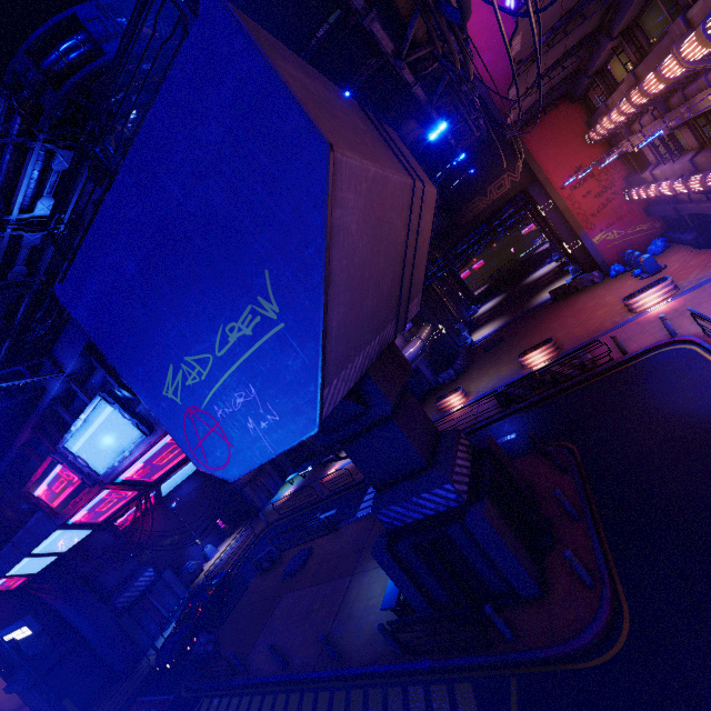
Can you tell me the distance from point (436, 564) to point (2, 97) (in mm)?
22201

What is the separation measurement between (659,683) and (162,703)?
828 inches

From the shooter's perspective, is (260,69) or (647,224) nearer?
(260,69)

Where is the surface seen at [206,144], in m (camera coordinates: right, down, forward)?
(-2.43, -3.42, 5.78)

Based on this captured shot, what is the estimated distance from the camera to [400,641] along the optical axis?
10273 millimetres

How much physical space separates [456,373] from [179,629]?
82.8 feet

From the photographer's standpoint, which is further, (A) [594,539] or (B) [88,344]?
(A) [594,539]

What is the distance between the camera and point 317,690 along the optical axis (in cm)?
1171

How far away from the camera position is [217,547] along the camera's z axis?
33.2 m

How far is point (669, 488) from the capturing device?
9.77m

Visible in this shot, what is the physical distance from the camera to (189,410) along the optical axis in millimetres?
8195

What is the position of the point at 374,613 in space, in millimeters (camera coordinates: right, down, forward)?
(694, 9218, 12688)

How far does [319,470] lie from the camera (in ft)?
109

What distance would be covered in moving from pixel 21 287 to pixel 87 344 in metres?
16.1

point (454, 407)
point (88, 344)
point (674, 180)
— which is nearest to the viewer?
point (88, 344)

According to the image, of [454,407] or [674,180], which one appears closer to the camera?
[674,180]

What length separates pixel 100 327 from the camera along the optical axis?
27.3ft

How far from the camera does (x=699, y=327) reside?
47.9 feet

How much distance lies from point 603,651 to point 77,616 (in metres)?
28.2

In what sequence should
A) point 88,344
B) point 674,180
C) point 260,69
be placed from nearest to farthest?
1. point 260,69
2. point 88,344
3. point 674,180

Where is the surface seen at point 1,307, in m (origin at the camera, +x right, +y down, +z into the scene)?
(-19.92, -2.72, 20.02)

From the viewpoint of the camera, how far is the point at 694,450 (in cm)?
1023

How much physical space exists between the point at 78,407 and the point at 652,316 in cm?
2451
